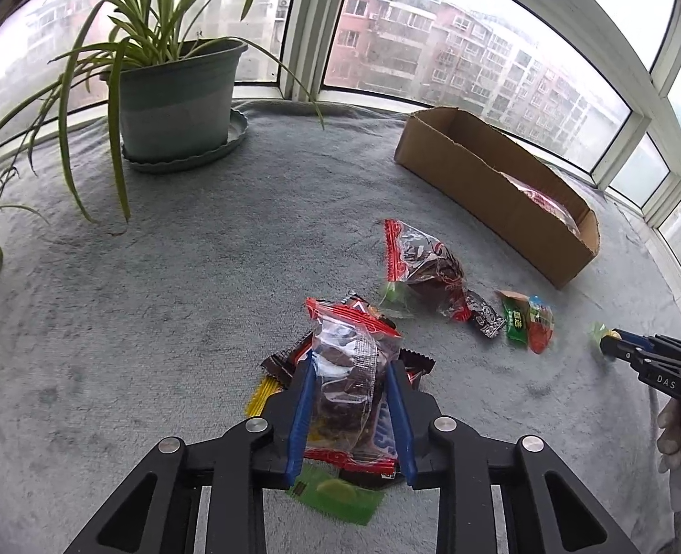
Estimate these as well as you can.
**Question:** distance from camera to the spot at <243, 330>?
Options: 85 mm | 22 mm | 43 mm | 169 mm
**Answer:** 169 mm

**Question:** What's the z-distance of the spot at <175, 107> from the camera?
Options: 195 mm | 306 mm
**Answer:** 195 mm

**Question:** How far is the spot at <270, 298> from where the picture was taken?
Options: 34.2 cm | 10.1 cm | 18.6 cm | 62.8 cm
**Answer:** 18.6 cm

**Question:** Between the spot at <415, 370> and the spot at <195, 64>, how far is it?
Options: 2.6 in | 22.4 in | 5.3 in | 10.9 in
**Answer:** 10.9 in

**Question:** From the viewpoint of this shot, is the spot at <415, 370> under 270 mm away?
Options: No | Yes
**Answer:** Yes

